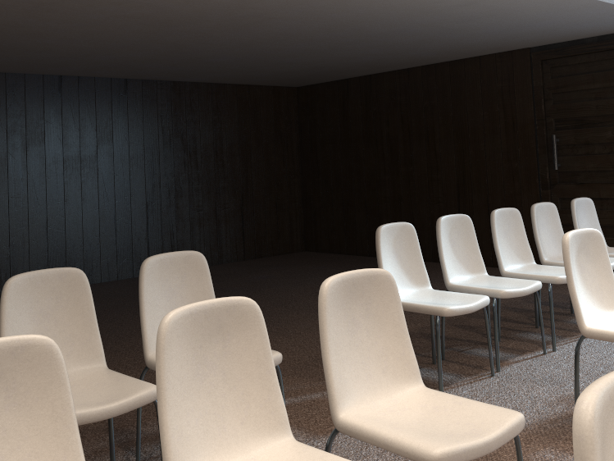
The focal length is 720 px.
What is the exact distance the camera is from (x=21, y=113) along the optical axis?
788 cm

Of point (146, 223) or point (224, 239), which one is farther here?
point (224, 239)

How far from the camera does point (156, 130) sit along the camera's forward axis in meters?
9.05

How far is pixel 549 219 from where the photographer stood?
5788 mm

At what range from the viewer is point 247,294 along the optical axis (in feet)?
24.5

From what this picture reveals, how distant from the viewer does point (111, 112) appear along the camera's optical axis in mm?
8639

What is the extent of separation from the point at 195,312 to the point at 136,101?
23.7ft

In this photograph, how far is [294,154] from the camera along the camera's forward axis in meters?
10.7

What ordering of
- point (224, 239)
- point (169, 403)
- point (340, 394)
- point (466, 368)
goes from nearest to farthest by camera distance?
point (169, 403) → point (340, 394) → point (466, 368) → point (224, 239)

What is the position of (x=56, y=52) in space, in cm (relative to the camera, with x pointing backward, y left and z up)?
(-659, 237, 168)

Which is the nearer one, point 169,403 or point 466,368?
point 169,403

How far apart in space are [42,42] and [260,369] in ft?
16.0

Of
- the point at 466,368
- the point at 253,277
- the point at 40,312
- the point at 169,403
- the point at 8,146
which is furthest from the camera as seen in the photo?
the point at 253,277

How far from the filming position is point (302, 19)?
18.5 ft

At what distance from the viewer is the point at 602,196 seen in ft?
24.5

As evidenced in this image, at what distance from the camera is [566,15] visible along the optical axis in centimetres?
609

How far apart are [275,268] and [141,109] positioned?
8.61 ft

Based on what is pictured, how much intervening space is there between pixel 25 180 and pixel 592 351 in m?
6.03

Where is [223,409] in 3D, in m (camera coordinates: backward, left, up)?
(-2.15, 0.24, -0.50)

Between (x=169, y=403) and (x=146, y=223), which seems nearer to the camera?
(x=169, y=403)

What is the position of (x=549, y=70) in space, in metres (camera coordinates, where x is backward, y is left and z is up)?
(-7.71, -2.64, 1.73)

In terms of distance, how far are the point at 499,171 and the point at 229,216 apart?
12.1 ft

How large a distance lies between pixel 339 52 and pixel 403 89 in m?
1.92
